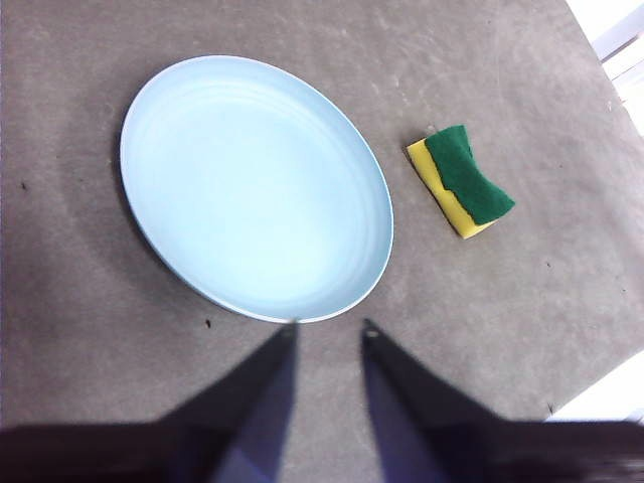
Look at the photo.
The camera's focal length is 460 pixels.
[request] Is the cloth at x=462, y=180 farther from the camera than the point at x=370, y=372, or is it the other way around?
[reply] the cloth at x=462, y=180
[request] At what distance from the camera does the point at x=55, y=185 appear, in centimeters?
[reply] about 26 cm
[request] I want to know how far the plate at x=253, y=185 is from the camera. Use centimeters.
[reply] about 33 cm
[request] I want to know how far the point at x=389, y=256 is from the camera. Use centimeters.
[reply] about 38 cm
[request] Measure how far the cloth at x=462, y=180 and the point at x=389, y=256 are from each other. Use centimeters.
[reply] about 12 cm
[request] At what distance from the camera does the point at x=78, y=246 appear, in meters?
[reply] about 0.25 m
